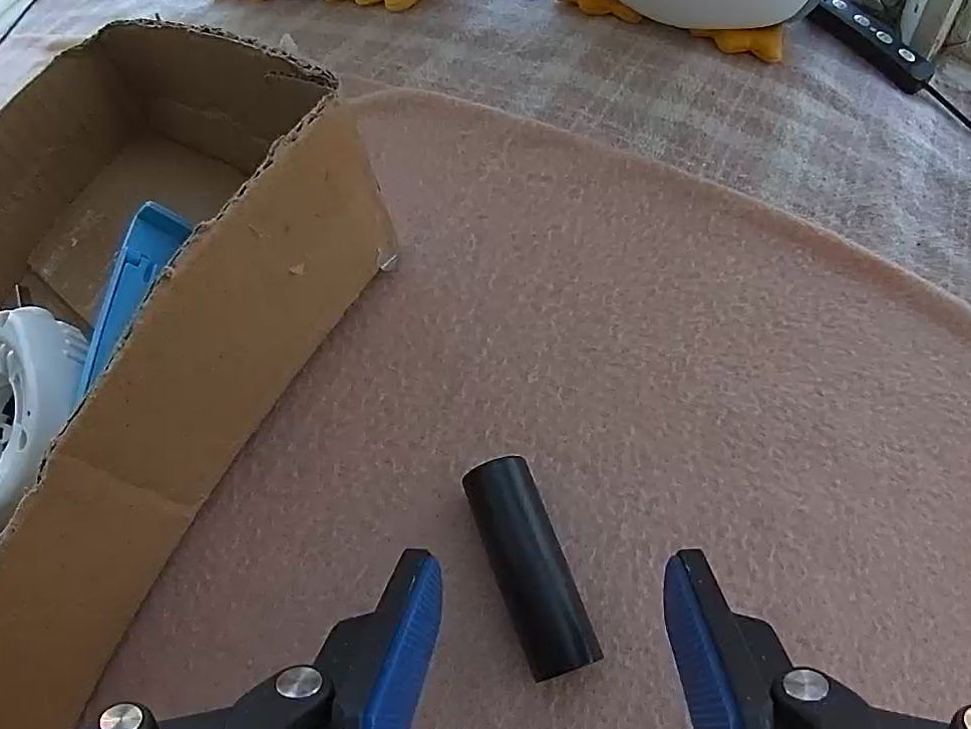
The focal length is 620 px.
Is the black cylinder wider than 3 cm in width? Return JSON.
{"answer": false}
Across the image, toward the black cylinder, which way does the box at (227, 132) need to go? Left or right? Return JSON.
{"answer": "right"}
Take the box at (227, 132) as the reference point: in the frame, is the black cylinder up or down from it? Return JSON.
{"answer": "down"}
